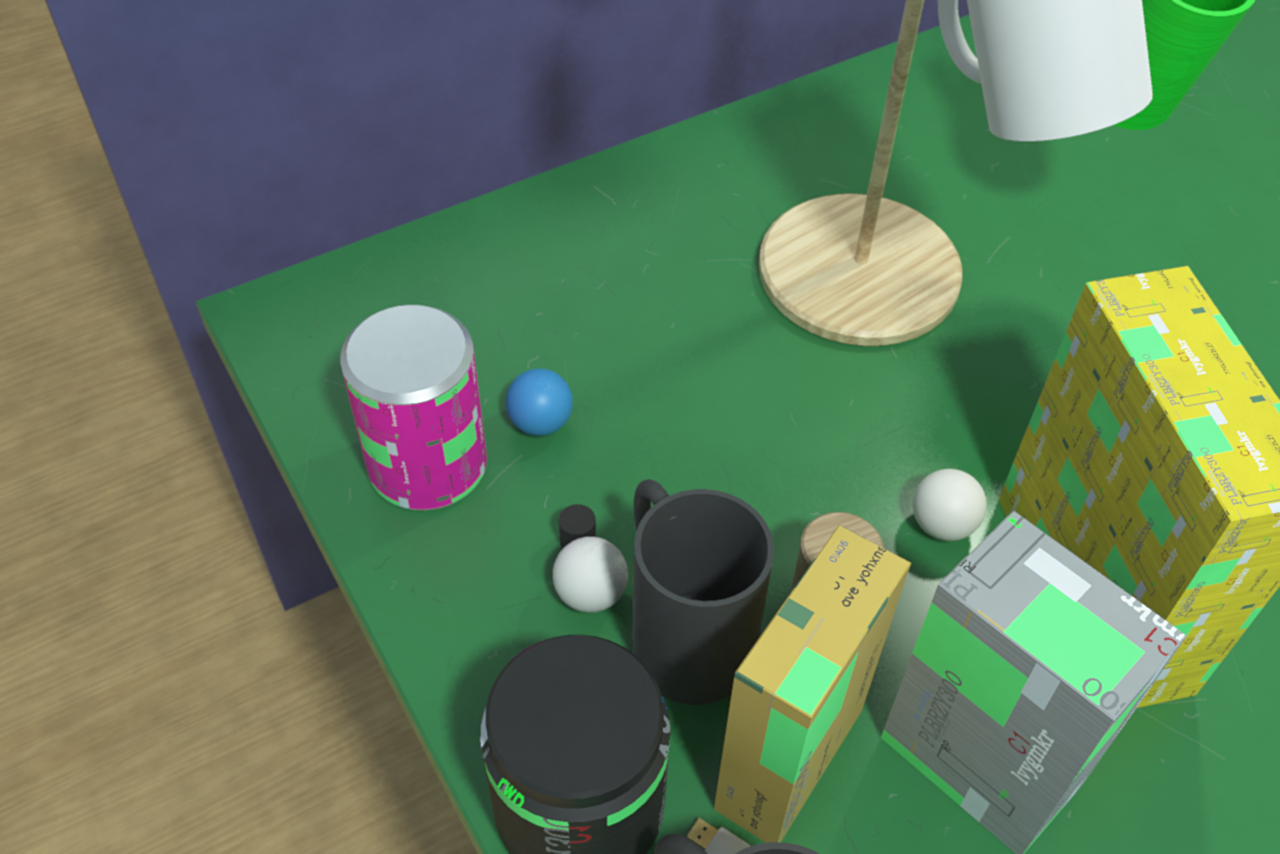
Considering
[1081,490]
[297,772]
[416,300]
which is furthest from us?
[297,772]

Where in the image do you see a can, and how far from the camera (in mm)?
(416, 405), 715 mm

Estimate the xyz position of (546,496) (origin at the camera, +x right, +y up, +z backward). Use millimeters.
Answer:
(-58, -43, -806)

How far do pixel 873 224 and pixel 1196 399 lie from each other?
1.043 ft

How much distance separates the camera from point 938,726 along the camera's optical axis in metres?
0.66

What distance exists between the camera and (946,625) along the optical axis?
0.60 meters

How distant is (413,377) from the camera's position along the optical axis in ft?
2.36

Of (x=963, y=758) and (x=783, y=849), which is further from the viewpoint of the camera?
(x=963, y=758)

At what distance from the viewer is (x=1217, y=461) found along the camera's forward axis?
58.9cm

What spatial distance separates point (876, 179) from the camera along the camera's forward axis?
0.85 m

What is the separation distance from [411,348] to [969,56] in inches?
13.32

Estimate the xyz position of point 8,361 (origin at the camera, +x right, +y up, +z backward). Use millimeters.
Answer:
(-820, 85, -1699)

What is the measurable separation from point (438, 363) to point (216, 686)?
0.84 m

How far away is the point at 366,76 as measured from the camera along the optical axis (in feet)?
3.38

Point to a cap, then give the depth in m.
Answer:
(576,524), 0.764 m

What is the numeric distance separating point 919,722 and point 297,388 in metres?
0.45

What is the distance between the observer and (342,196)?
110.1cm

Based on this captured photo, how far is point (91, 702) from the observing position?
4.610 ft

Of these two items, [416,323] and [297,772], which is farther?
[297,772]
